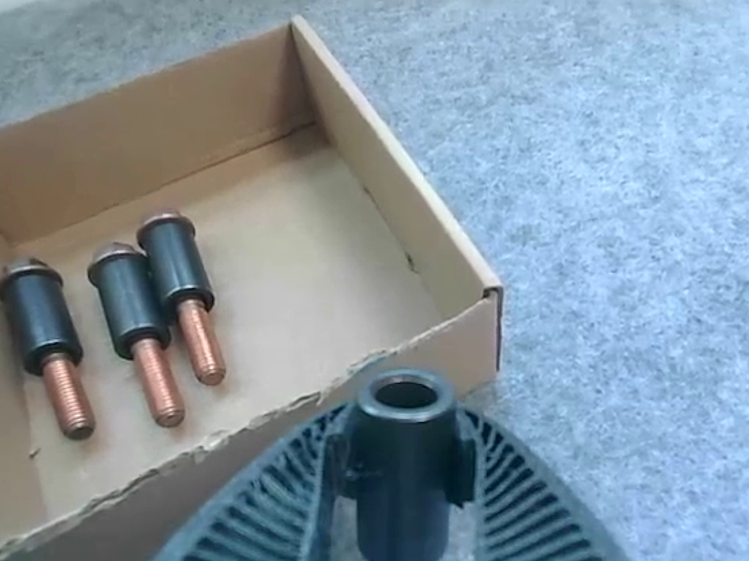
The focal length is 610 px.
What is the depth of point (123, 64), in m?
0.319
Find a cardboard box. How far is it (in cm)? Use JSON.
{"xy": [342, 265], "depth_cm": 23.2}
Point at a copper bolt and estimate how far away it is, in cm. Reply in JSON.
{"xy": [165, 400], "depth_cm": 19.5}
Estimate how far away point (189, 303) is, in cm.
21.2
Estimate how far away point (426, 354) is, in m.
0.162
